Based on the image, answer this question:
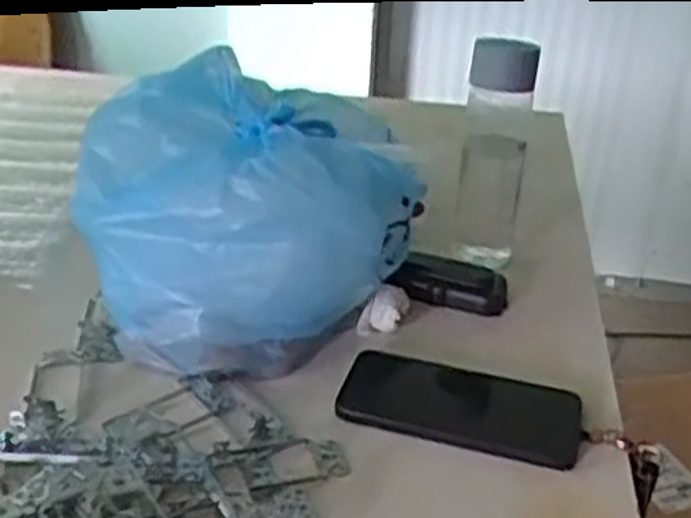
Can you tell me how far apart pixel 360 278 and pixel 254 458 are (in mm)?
169

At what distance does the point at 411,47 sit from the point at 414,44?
18mm

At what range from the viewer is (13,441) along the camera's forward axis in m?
0.57

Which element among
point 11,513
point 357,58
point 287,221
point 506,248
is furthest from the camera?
point 357,58

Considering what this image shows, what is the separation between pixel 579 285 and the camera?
2.762 ft

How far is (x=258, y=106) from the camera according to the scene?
74.0cm

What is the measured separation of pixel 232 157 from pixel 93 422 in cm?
21.6

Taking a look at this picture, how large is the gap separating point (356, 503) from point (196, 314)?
7.25 inches

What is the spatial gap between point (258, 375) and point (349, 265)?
10.7 centimetres

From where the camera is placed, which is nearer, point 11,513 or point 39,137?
point 11,513

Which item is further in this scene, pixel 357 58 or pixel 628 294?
pixel 628 294

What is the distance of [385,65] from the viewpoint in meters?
2.15

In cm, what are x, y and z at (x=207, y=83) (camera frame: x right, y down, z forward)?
(-11.4, -14.6, 72.7)

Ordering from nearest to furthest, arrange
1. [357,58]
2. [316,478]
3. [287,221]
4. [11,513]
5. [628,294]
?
[11,513], [316,478], [287,221], [357,58], [628,294]

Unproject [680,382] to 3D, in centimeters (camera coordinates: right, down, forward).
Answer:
(45.9, 16.9, 121.6)

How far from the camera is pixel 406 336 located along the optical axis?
2.316 ft

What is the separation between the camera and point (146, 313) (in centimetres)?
64.0

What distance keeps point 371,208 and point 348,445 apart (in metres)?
0.19

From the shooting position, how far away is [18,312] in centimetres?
68.4

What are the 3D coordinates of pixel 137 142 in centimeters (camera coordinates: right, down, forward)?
(-16.2, -9.1, 68.0)

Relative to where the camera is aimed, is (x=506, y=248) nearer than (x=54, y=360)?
No

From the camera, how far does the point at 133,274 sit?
636mm

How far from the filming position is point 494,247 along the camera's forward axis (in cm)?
85.2
